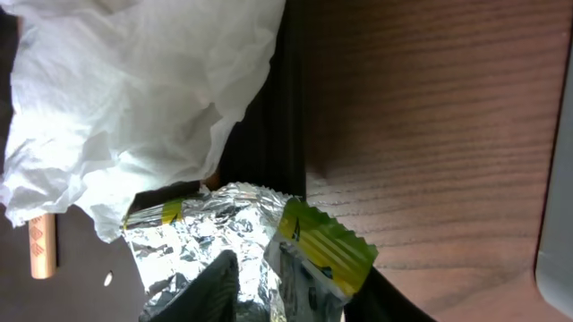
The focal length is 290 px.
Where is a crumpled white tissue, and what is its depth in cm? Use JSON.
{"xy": [134, 98], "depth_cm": 8.5}
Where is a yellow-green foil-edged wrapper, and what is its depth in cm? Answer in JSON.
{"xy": [227, 223], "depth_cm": 10.7}
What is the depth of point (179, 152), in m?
0.095
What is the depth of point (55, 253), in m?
0.118
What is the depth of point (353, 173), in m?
0.121
